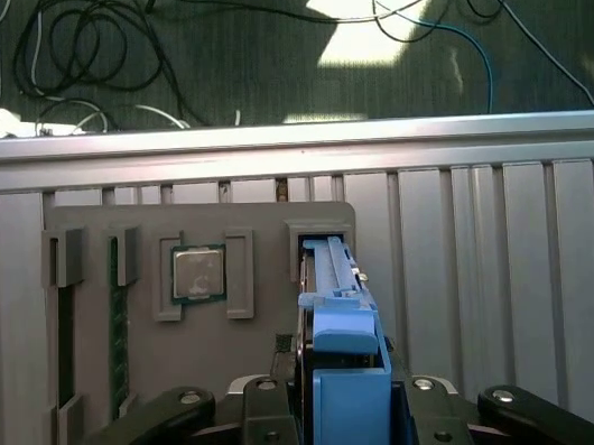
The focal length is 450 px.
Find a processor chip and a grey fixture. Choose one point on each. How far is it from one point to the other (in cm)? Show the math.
Processor chip: at (198, 272), depth ~ 29.1 cm
Grey fixture: at (90, 232), depth ~ 29.3 cm
Difference in the image plane ~ 7.8 cm
Depth difference = 29.3 - 29.1 = 0.2 cm
Straight-line distance = sqrt(difference in the image plane**2 + depth difference**2) = sqrt(7.8**2 + 0.2**2) = 7.8 cm
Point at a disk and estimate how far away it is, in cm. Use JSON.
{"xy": [342, 337], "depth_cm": 12.0}
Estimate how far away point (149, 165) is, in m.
0.308
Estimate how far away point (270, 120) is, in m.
1.164
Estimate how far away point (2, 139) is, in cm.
30.2
